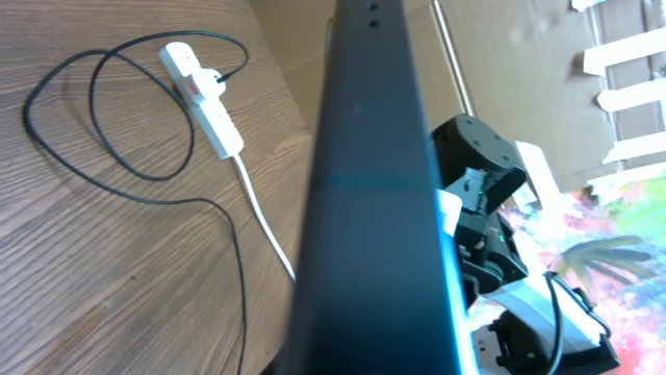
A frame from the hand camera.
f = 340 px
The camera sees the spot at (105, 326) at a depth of 0.357m.
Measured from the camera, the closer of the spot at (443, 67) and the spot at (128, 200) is the spot at (128, 200).
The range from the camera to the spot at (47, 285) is 0.322m.
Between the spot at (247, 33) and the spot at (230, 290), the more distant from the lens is the spot at (247, 33).
